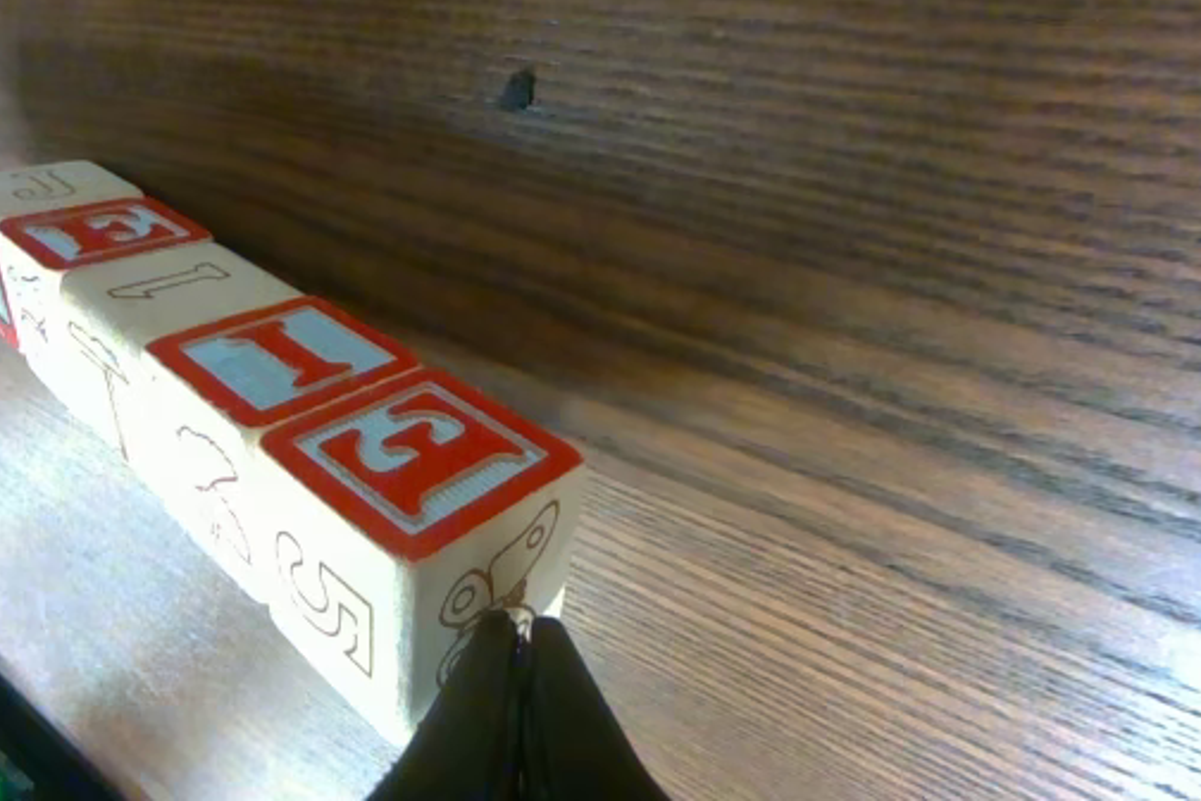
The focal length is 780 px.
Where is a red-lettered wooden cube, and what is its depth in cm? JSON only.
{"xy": [418, 487], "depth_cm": 9.1}
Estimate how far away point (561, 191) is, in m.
0.109
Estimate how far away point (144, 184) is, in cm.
17.0
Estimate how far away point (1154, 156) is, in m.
0.071
